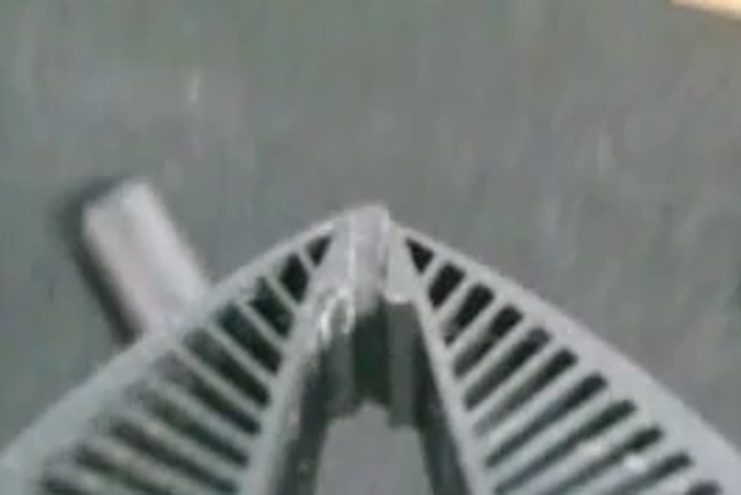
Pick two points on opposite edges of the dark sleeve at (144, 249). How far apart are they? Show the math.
Physical span ≈ 1.9 cm
Edges: (94, 275), (179, 233)
Span in the image = √((179 - 94)² + (275 - 233)²) = 95 px
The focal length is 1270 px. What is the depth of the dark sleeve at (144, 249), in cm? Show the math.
Depth = focal length × physical span / span in the image = 1270 × 1.9 / 95 = 25.4 cm
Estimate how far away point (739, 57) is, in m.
0.326
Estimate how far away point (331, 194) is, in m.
0.281
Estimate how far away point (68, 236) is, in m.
0.264
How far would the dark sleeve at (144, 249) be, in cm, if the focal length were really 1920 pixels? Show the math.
Depth = focal length × physical span / span in the image = 1920 × 1.9 / 95 = 38.4 cm
